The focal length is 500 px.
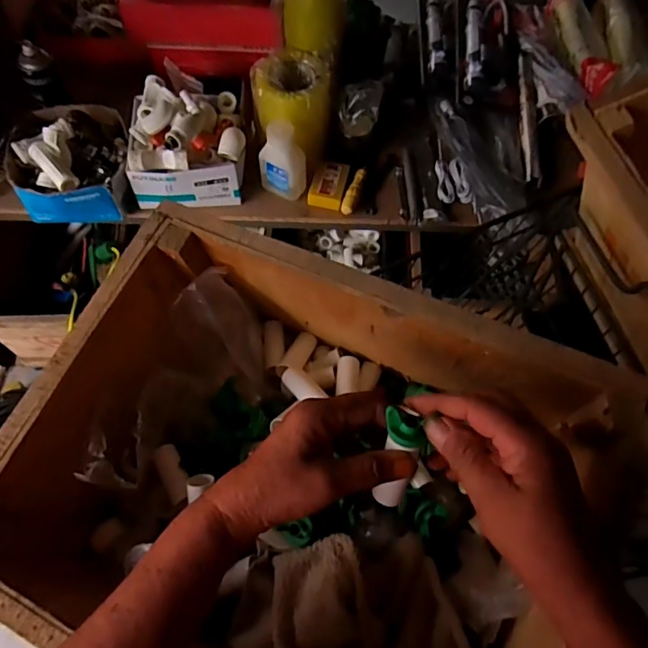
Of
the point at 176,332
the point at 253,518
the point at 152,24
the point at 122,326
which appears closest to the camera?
the point at 253,518

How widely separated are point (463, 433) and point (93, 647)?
0.230 m

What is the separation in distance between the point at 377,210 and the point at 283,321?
53.2cm

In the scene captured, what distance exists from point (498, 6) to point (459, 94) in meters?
0.320

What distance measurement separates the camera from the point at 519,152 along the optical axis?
1.091m

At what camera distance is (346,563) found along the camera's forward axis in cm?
38.7

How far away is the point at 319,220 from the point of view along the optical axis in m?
1.011

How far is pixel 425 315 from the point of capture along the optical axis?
36.7 centimetres

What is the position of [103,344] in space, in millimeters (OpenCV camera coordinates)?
(-174, 16, 399)

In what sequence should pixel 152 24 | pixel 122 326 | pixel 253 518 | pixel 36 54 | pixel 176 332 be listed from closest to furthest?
pixel 253 518
pixel 122 326
pixel 176 332
pixel 36 54
pixel 152 24

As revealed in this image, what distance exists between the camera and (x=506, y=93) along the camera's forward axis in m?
1.137

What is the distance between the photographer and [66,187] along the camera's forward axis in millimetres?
876

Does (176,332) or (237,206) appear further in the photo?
(237,206)

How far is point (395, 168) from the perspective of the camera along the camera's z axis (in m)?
1.063

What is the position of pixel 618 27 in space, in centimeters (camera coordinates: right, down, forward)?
(70.5, -70.9, 120.7)

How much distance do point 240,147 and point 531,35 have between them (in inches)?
31.78

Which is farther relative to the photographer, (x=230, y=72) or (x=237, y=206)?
(x=230, y=72)

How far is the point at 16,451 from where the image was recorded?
36.1cm

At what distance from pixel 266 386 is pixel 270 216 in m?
0.578

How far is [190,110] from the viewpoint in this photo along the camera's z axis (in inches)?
36.32

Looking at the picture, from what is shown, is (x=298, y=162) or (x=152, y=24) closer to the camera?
(x=298, y=162)

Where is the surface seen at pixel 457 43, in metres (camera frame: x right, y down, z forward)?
(0.316, -0.664, 1.192)

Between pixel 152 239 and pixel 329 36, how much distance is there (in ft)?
2.450
